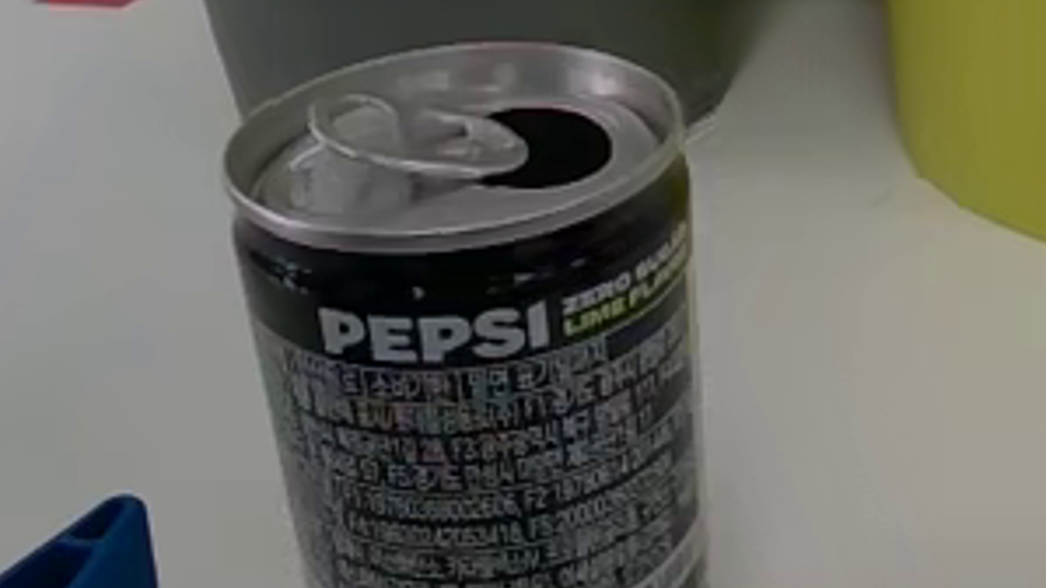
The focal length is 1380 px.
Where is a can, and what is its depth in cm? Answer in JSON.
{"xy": [474, 337], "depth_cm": 13.8}
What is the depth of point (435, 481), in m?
0.14
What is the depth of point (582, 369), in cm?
14.4
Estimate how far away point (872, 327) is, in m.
0.30
